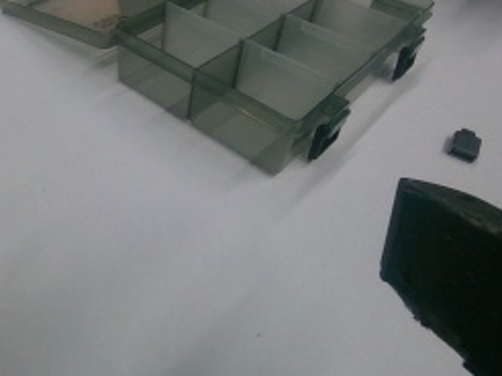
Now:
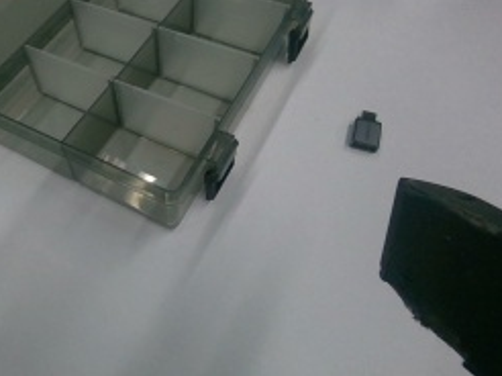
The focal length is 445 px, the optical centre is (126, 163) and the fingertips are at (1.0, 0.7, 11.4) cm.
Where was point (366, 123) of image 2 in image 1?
[467, 136]
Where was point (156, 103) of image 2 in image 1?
[281, 63]
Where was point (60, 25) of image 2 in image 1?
[191, 4]
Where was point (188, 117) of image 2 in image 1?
[310, 78]
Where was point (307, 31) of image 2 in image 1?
[414, 56]
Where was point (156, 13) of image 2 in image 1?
[285, 4]
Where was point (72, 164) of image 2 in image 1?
[196, 97]
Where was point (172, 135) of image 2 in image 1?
[284, 101]
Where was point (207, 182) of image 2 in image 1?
[316, 136]
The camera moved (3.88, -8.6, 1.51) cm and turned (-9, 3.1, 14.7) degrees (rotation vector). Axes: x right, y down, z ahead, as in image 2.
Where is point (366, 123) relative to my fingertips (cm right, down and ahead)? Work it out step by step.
In image 1: (467, 136)
Lens distortion: small
Without the rotation = (467, 136) rotated by (9, -3.1, -14.7) degrees = (415, -16)
Shift in y = -16 - 123 = -139 px
Pixels from centre = -16 - 163 = -179 px
Depth = (focal length * move down - pixels from centre * move ahead) / shift = (445 * (-8.6) - (-179) * 1.51) / (-139) = (-3827 - (-270.29)) / (-139) = -3556.71 / (-139) = 25.6 cm
Right of the camera = (x - centre x) * depth / focal length = (366 - 126) * 25.6 / 445 = 13.8 cm
Down from the camera = (y - centre y) * depth / focal length = (123 - 163) * 25.6 / 445 = -2.3 cm
Offset = (right, down, depth) - fingertips = (13.8, -2.3, 25.6) - (1.0, 0.7, 11.4) = (12.8, -3.0, 14.2) cm
Between the fingers? no
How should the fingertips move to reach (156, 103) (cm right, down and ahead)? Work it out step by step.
In image 1: (281, 63)
Lens distortion: small
Without the rotation = (281, 63) rotated by (9, -3.1, -14.7) degrees = (222, -46)
Shift in y = -46 - 103 = -149 px
Pixels from centre = -46 - 163 = -209 px
Depth = (focal length * move down - pixels from centre * move ahead) / shift = (445 * (-8.6) - (-209) * 1.51) / (-149) = (-3827 - (-315.59)) / (-149) = -3511.41 / (-149) = 23.6 cm
Right of the camera = (x - centre x) * depth / focal length = (156 - 126) * 23.6 / 445 = 1.6 cm
Down from the camera = (y - centre y) * depth / focal length = (103 - 163) * 23.6 / 445 = -3.2 cm
Offset = (right, down, depth) - fingertips = (1.6, -3.2, 23.6) - (1.0, 0.7, 11.4) = (0.6, -3.9, 12.2) cm
Between the fingers? no
